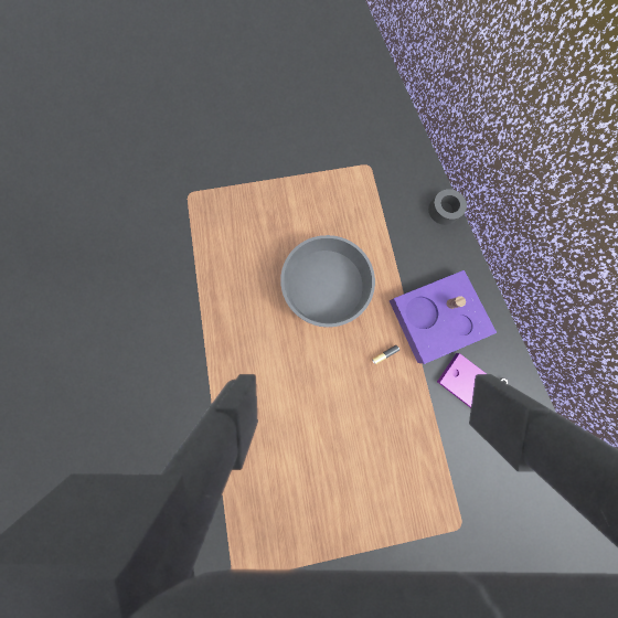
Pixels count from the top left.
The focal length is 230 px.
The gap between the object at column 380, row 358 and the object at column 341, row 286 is 0.069 m.
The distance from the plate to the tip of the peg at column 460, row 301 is 0.021 m.
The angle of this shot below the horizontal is 81°.
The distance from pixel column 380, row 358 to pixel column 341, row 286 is 0.125 m.
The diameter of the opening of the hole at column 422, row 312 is 0.050 m.
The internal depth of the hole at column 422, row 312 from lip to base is 0.006 m.
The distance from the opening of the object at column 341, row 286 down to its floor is 0.033 m.
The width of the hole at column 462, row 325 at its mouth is 0.032 m.
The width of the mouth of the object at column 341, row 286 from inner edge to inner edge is 0.129 m.
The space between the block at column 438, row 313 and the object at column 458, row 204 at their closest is 0.088 m.
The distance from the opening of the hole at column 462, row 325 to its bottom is 0.003 m.
